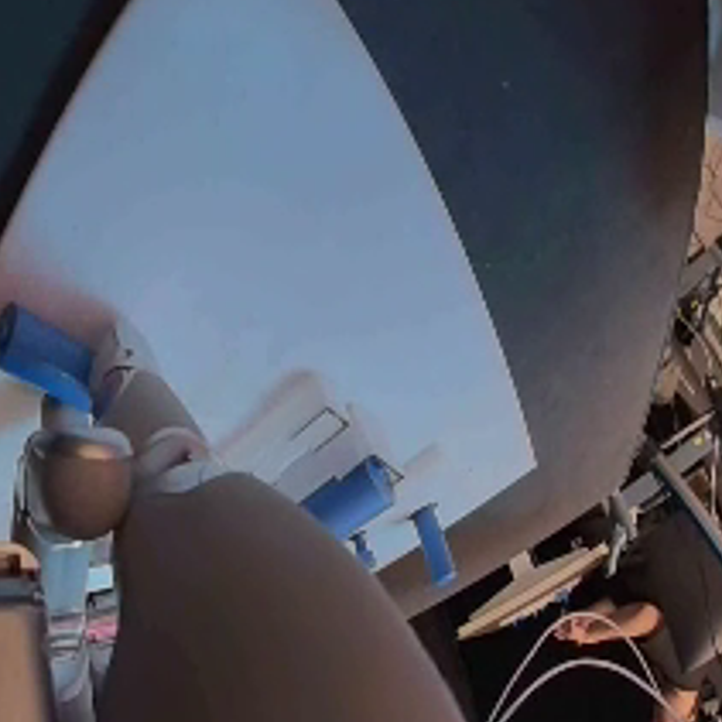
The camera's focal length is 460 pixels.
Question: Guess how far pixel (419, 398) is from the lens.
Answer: The depth is 22.2 centimeters.

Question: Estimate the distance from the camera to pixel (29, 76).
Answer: About 7.1 centimeters.

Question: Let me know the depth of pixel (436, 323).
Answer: That's 19.1 centimeters.

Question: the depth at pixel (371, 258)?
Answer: About 15.2 centimeters.

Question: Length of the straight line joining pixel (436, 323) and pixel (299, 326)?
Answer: 6.2 centimeters

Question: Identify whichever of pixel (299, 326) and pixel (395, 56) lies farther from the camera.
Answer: Pixel (299, 326) is the farther one.

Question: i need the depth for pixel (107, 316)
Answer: The depth is 11.1 centimeters.

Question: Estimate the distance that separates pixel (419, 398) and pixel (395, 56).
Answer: approx 13.2 centimeters

